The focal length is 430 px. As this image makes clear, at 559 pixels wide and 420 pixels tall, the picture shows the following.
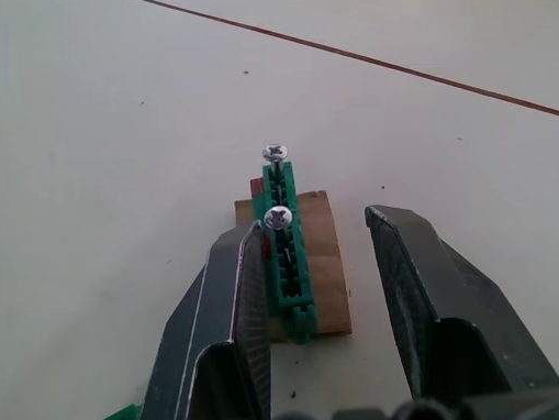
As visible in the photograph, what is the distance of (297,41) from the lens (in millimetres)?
193

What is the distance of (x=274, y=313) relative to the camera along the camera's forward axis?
9.6cm

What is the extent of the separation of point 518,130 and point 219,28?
145 mm

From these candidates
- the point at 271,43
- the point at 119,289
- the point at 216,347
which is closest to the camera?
the point at 216,347

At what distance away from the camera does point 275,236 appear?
4.08 inches

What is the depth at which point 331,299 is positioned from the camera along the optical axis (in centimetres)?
10.8

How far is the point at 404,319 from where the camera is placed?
0.245ft

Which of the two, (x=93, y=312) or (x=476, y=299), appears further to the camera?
(x=93, y=312)

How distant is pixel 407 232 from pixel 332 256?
0.124ft

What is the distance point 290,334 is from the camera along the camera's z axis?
3.74 inches

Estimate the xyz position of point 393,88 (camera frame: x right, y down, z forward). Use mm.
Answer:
(44, -46, 164)

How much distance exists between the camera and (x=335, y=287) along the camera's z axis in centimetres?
10.9

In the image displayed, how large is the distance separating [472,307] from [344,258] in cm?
6.2

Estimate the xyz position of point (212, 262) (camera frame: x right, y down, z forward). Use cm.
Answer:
(-1.2, 1.0, 8.0)

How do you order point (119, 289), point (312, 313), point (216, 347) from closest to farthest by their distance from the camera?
point (216, 347) → point (312, 313) → point (119, 289)

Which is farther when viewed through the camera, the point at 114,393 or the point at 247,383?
the point at 114,393

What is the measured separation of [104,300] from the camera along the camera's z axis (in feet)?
0.419

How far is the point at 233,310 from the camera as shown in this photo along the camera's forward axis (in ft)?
0.222

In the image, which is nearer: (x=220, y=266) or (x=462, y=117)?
(x=220, y=266)

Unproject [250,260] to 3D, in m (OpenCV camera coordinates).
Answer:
(-0.006, 0.010, 0.086)

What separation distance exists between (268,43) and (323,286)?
130mm

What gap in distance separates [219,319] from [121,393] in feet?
0.207
